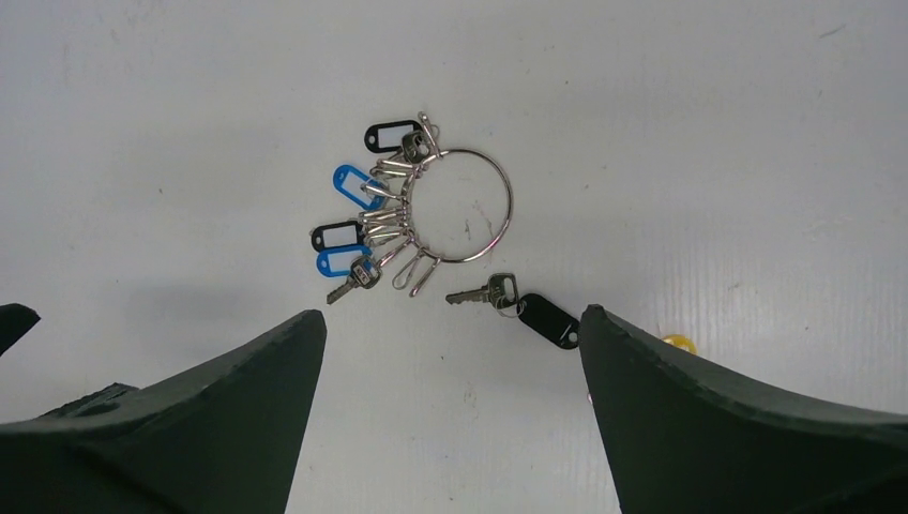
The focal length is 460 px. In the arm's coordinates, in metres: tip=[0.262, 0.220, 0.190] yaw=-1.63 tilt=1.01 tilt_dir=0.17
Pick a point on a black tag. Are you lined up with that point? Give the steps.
Black tag: at (556, 326)
Where the gripper would land if it went straight down: (540, 307)
Offset right in the image ≈ 0.010 m
Offset up in the image ≈ -0.011 m
Image right, in the arm's axes = (cos(yaw), sin(yaw)) = (cos(-1.63), sin(-1.63)) = (-0.059, -0.998)
Image up, in the arm's axes = (-sin(yaw), cos(yaw)) = (0.998, -0.059)
Move = offset right × image right + offset up × image up = 0.010 × (-0.059, -0.998) + (-0.011) × (0.998, -0.059) = (-0.012, -0.009) m
New position = tip + move = (0.262, 0.220) + (-0.012, -0.009) = (0.250, 0.211) m
Length of the move = √((-0.012)² + (-0.009)²) = 0.015 m
Lined up (within 0.02 m)? 0.015 < 0.02, so yes
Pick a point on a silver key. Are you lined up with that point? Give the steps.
Silver key: at (364, 275)
Where the gripper would land if it went straight down: (540, 307)
Offset right in the image ≈ -0.133 m
Offset up in the image ≈ 0.025 m
Image right, in the arm's axes = (cos(yaw), sin(yaw)) = (cos(-1.63), sin(-1.63)) = (-0.059, -0.998)
Image up, in the arm's axes = (-sin(yaw), cos(yaw)) = (0.998, -0.059)
Move = offset right × image right + offset up × image up = -0.133 × (-0.059, -0.998) + 0.025 × (0.998, -0.059) = (0.033, 0.131) m
New position = tip + move = (0.262, 0.220) + (0.033, 0.131) = (0.295, 0.351) m
Length of the move = √(0.033² + 0.131²) = 0.135 m
Lined up (within 0.02 m)? 0.135 ≥ 0.02, so no
